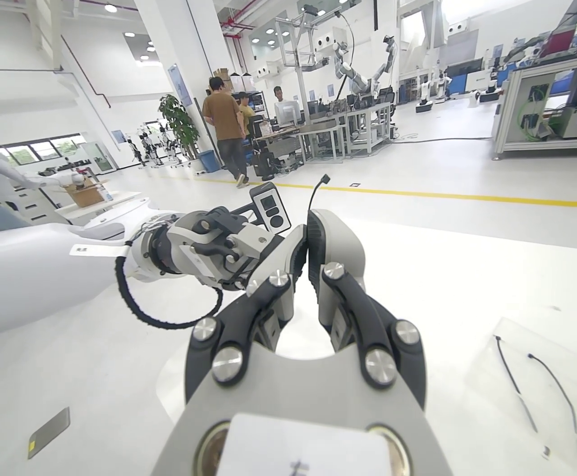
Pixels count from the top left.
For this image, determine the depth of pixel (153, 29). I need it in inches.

153 in

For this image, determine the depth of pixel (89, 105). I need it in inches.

192 in

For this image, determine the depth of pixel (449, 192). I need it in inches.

82 in

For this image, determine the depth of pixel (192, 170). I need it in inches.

216 in

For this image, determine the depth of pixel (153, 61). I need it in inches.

212 in

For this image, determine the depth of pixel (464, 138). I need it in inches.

136 in

